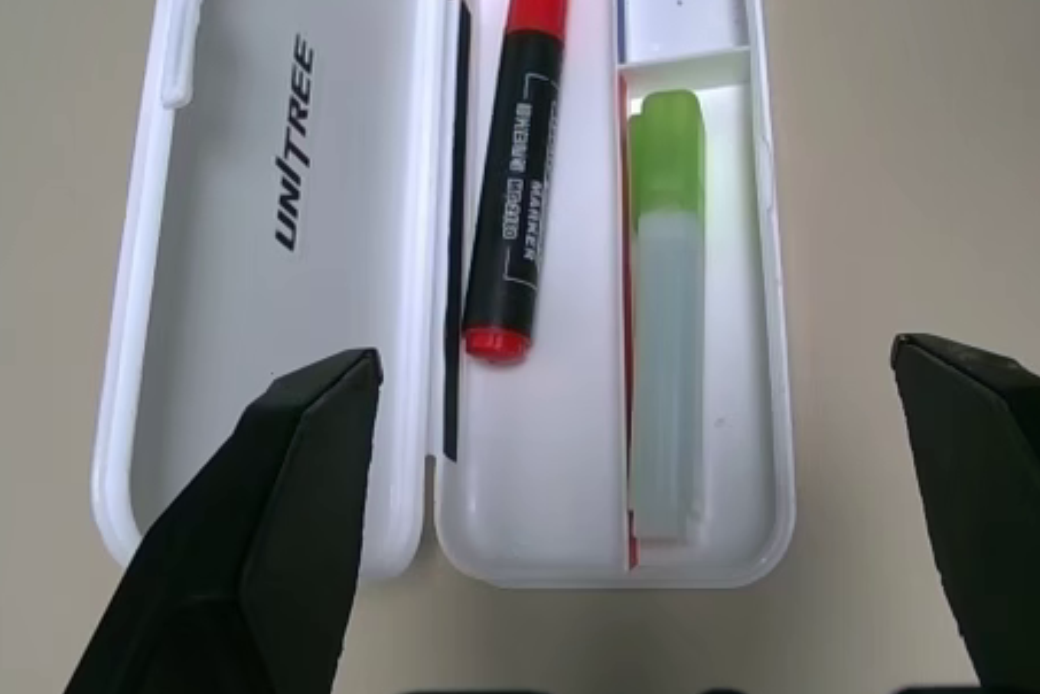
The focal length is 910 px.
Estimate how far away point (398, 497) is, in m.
0.216
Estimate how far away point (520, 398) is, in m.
0.231
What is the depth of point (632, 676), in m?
0.208
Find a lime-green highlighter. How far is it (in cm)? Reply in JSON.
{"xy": [664, 295], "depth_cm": 21.6}
